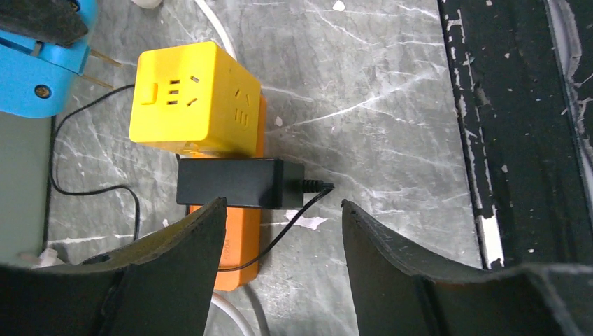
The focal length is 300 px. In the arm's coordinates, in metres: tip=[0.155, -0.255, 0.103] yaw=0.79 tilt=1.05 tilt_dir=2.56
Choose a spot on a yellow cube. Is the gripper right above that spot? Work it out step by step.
Yellow cube: pixel (196, 92)
Going straight down, the gripper lands at: (326, 207)
Gap right in the image ~ -0.053 m
Gap up in the image ~ 0.062 m
Image right, in the arm's axes = (cos(yaw), sin(yaw)) = (cos(0.79), sin(0.79)) = (0.704, 0.710)
Image up, in the arm's axes = (-sin(yaw), cos(yaw)) = (-0.710, 0.704)
Move = gap right * image right + gap up * image up = -0.053 * (0.704, 0.710) + 0.062 * (-0.710, 0.704) = (-0.081, 0.006) m
Goal = tip + move = (0.155, -0.255) + (-0.081, 0.006) = (0.074, -0.249) m
Distance to move = sqrt((-0.081)**2 + 0.006**2) = 0.081 m
Lined up (within 0.02 m)? 0.081 >= 0.02, so no
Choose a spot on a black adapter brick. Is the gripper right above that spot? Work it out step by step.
Black adapter brick: pixel (258, 182)
Going straight down, the gripper lands at: (326, 207)
Gap right in the image ~ -0.023 m
Gap up in the image ~ 0.013 m
Image right, in the arm's axes = (cos(yaw), sin(yaw)) = (cos(0.79), sin(0.79)) = (0.704, 0.710)
Image up, in the arm's axes = (-sin(yaw), cos(yaw)) = (-0.710, 0.704)
Move = gap right * image right + gap up * image up = -0.023 * (0.704, 0.710) + 0.013 * (-0.710, 0.704) = (-0.025, -0.007) m
Goal = tip + move = (0.155, -0.255) + (-0.025, -0.007) = (0.130, -0.262) m
Distance to move = sqrt((-0.025)**2 + (-0.007)**2) = 0.026 m
Lined up (within 0.02 m)? 0.026 >= 0.02, so no
